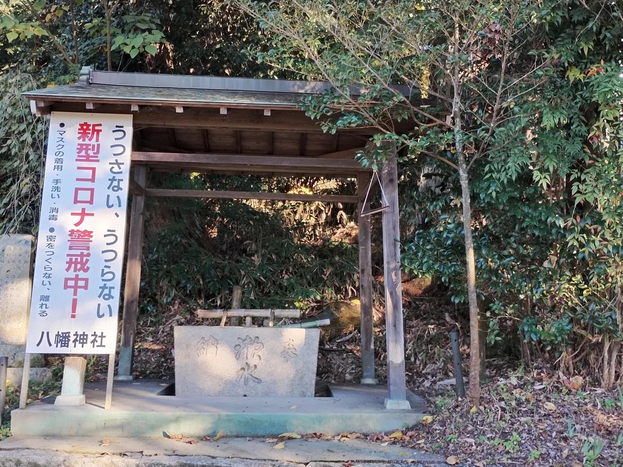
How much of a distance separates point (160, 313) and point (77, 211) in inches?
178

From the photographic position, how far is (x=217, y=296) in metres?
9.58

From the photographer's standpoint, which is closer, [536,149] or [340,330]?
[536,149]

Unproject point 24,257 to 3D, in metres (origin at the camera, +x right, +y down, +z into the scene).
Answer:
(-4.10, 0.35, 7.91)

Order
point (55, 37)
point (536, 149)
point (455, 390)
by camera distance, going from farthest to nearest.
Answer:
point (55, 37), point (455, 390), point (536, 149)

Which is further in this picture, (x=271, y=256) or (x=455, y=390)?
(x=271, y=256)

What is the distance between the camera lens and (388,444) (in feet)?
16.4

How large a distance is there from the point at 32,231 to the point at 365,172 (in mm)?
5116

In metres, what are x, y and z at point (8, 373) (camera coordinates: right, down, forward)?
(-3.90, 1.81, 7.14)

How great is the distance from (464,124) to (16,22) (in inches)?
228

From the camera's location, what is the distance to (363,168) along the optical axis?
6.73 metres

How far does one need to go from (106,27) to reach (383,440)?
7116 millimetres

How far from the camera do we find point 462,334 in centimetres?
812

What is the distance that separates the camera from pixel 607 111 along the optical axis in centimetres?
498

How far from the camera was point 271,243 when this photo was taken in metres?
9.93

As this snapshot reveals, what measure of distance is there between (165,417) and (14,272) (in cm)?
404

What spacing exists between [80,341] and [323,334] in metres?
4.63

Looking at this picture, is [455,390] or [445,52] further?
[455,390]

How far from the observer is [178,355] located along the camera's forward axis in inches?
244

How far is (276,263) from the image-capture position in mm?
9837

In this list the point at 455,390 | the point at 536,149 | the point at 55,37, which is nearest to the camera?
the point at 536,149

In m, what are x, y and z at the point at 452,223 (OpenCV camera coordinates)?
(1.54, -0.11, 5.89)

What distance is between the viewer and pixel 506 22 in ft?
17.2
